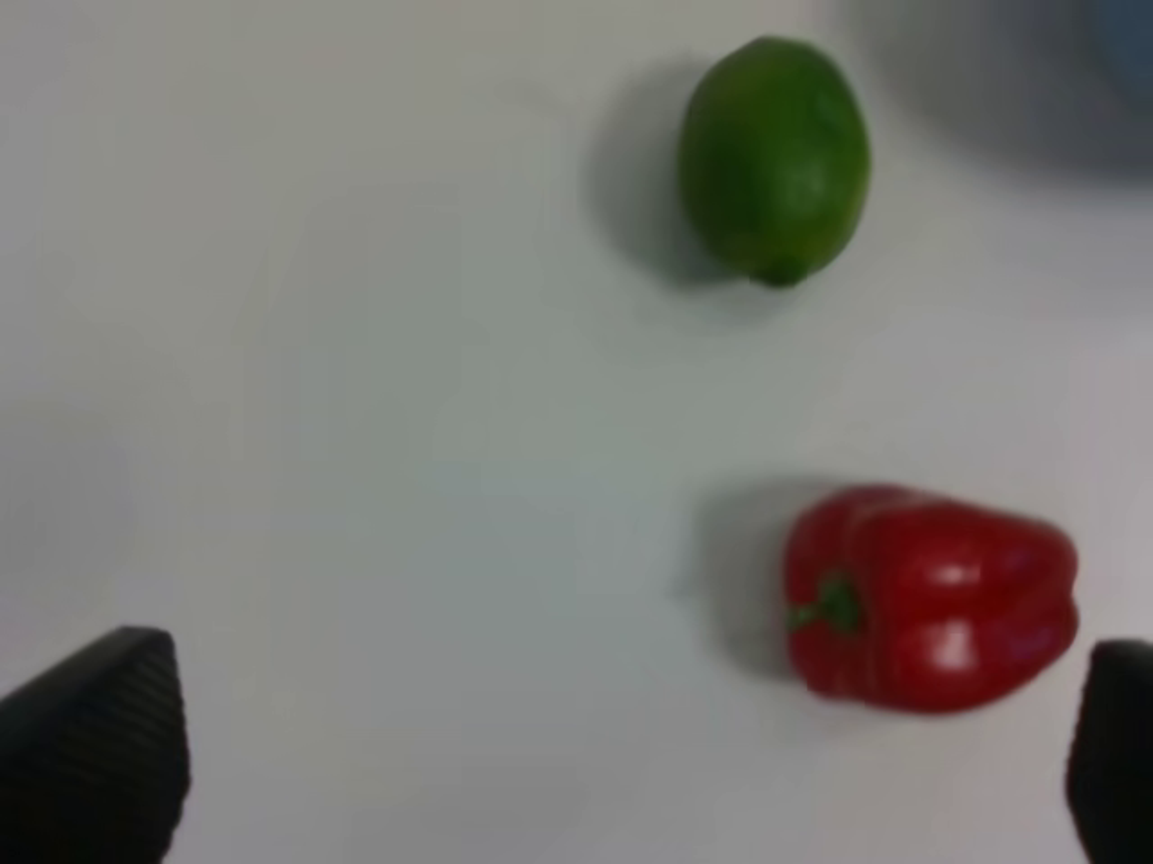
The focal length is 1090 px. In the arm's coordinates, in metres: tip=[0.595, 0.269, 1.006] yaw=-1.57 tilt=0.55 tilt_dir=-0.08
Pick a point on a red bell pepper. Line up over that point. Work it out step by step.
Red bell pepper: pixel (930, 602)
Where the gripper would land: (557, 634)
Gap right in the picture: about 0.106 m
Gap up in the picture: about 0.011 m
Picture right, in the arm's axes = (cos(yaw), sin(yaw)) = (cos(-1.57), sin(-1.57)) = (0.001, -1.000)
Picture up, in the arm's axes = (-sin(yaw), cos(yaw)) = (1.000, 0.001)
Move = gap right * picture right + gap up * picture up = 0.106 * (0.001, -1.000) + 0.011 * (1.000, 0.001) = (0.011, -0.106) m
Target = tip + move = (0.595, 0.269) + (0.011, -0.106) = (0.606, 0.163) m
Distance to move = sqrt(0.011^2 + (-0.106)^2) = 0.107 m
Lined up already (within 0.02 m)? 0.107 >= 0.02, so no
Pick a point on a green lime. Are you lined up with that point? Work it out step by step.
Green lime: pixel (775, 157)
Where the gripper would land: (557, 634)
Gap right in the picture: about 0.063 m
Gap up in the picture: about 0.140 m
Picture right, in the arm's axes = (cos(yaw), sin(yaw)) = (cos(-1.57), sin(-1.57)) = (0.001, -1.000)
Picture up, in the arm's axes = (-sin(yaw), cos(yaw)) = (1.000, 0.001)
Move = gap right * picture right + gap up * picture up = 0.063 * (0.001, -1.000) + 0.140 * (1.000, 0.001) = (0.140, -0.063) m
Target = tip + move = (0.595, 0.269) + (0.140, -0.063) = (0.735, 0.206) m
Distance to move = sqrt(0.140^2 + (-0.063)^2) = 0.154 m
Lined up (within 0.02 m)? 0.154 >= 0.02, so no
